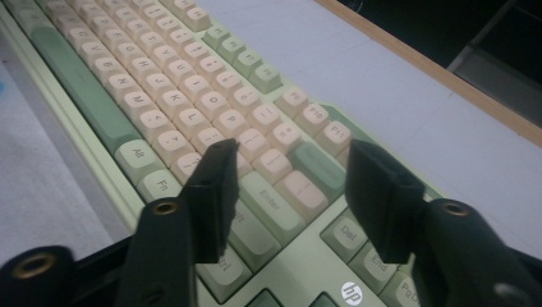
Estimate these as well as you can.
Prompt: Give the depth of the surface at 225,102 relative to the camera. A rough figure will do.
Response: Estimated at 18 cm.

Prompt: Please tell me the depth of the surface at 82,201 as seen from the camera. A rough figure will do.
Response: I'd estimate 15 cm.

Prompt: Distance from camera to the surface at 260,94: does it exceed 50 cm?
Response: Nope

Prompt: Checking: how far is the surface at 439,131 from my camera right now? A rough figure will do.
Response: Its depth is about 27 cm.

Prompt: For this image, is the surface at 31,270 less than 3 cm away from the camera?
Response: Nope

